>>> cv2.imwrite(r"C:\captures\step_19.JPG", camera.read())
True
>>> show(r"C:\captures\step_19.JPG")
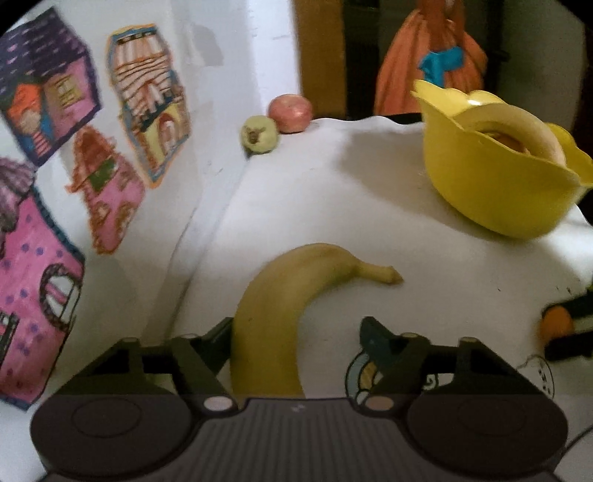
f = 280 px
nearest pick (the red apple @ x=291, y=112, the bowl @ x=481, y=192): bowl
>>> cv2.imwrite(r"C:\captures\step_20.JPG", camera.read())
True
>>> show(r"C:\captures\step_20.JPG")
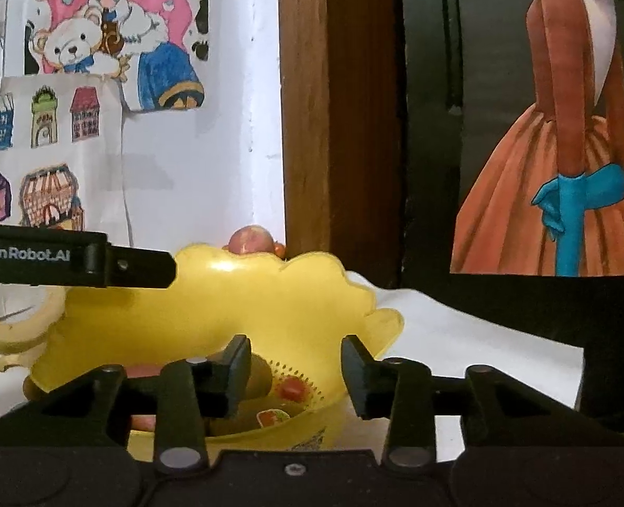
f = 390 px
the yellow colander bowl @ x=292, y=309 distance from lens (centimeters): 31.0
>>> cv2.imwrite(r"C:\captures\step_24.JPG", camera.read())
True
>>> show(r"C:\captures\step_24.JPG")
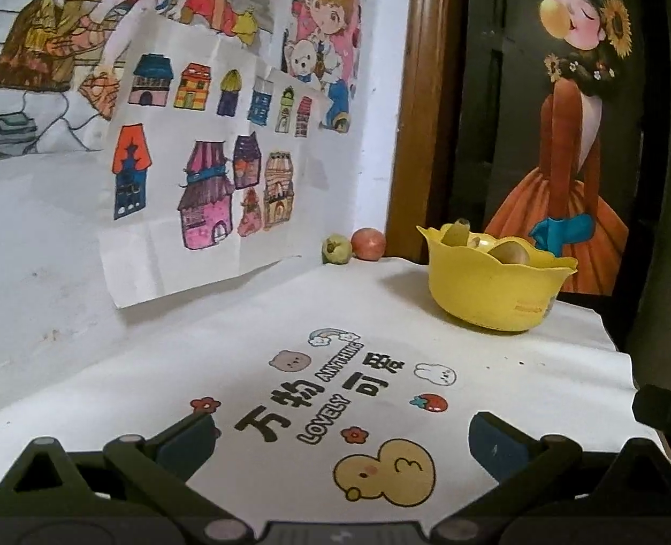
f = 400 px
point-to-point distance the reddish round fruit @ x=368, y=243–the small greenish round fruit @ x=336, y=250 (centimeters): 7.9
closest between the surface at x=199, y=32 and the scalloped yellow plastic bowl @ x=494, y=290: surface at x=199, y=32
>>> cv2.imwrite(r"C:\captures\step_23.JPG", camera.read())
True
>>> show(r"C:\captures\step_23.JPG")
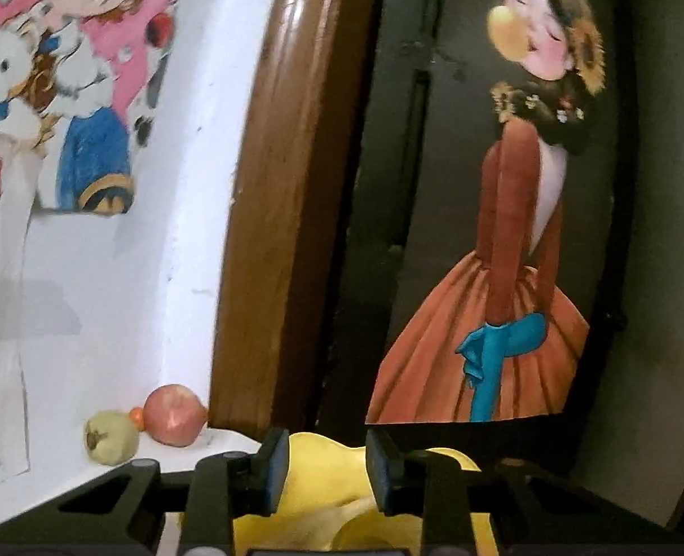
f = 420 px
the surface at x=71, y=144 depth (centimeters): 26.5
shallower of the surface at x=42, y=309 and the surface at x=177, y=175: surface at x=42, y=309
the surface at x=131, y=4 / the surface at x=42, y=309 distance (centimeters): 27.2
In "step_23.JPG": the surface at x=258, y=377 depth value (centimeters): 44.7
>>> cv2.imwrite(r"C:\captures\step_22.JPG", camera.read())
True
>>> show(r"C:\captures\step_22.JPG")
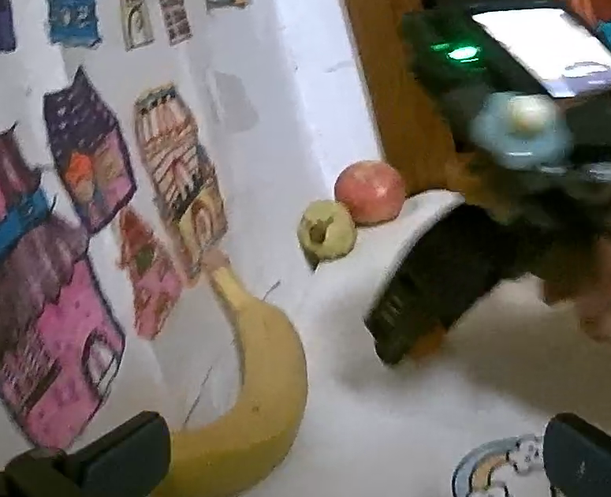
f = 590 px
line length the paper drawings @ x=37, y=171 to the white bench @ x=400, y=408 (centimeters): 20.5
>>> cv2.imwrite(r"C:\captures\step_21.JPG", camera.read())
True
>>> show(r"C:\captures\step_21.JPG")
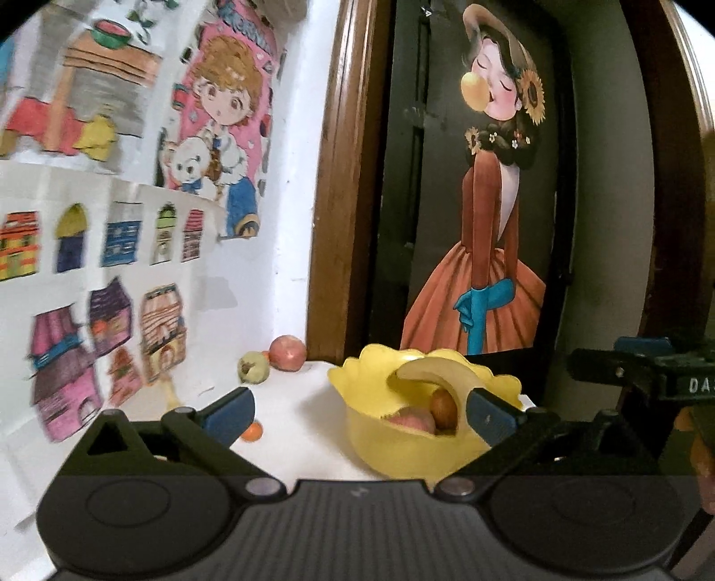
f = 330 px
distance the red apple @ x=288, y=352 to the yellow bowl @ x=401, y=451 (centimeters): 32.7
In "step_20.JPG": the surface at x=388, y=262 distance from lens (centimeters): 72.6
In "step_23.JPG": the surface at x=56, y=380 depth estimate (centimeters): 28.2
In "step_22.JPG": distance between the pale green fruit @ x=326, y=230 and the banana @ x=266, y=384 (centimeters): 22.4
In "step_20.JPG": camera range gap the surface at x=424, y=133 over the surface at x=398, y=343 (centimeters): 28.9
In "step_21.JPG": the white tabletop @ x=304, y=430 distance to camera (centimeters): 40.7
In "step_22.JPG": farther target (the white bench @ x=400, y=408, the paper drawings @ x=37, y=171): white bench
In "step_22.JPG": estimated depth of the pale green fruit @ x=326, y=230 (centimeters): 48.9
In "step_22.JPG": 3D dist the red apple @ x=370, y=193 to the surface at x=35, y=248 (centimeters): 38.4
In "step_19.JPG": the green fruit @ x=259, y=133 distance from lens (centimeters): 31.7
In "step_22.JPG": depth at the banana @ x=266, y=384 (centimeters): 28.4
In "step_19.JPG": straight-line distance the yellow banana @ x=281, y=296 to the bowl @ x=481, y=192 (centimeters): 17.2
